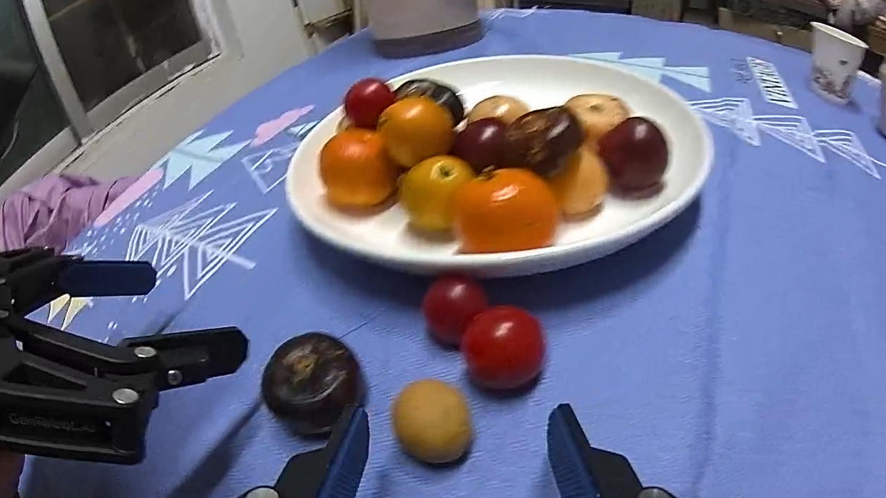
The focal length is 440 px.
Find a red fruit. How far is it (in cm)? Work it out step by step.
Location: (504, 344)
Edges: (492, 308), (515, 388)
Size in pixels = √((515 − 492)² + (388 − 308)²) = 83 px
True size ≈ 2.9 cm
Distance = focal length × true size ÷ size in pixels = 440 × 2.9 ÷ 83 = 15.4 cm
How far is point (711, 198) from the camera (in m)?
0.222
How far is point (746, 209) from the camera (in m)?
0.212
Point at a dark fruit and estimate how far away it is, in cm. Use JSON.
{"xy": [635, 151], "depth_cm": 19.7}
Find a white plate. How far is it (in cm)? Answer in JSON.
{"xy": [690, 154], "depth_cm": 20.9}
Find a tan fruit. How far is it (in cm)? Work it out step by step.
Location: (429, 412)
Edges: (427, 380), (436, 463)
Size in pixels = √((436 − 427)² + (463 − 380)²) = 83 px
True size ≈ 2.8 cm
Distance = focal length × true size ÷ size in pixels = 440 × 2.8 ÷ 83 = 14.8 cm
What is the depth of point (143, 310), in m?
0.237
